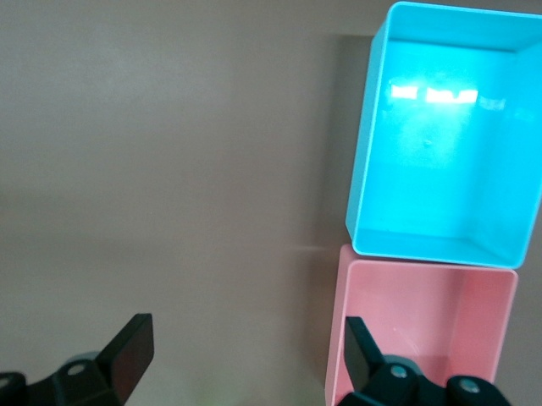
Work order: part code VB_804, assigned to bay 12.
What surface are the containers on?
A plain, smooth grey surface
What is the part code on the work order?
VB_804
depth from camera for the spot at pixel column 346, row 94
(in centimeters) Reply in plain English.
The camera depth at the spot at pixel column 346, row 94 is 50.4 cm.
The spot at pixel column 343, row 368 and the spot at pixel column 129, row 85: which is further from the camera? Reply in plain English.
Comparing the spot at pixel column 343, row 368 with the spot at pixel column 129, row 85, the object at greater depth is the spot at pixel column 343, row 368.
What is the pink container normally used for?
Holding or storing things
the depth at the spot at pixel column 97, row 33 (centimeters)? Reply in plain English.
The spot at pixel column 97, row 33 appears at a camera distance of 48.8 cm.
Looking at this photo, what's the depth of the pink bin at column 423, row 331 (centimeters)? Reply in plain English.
The camera depth at the pink bin at column 423, row 331 is 58.7 cm.
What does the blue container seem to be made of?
Plastic
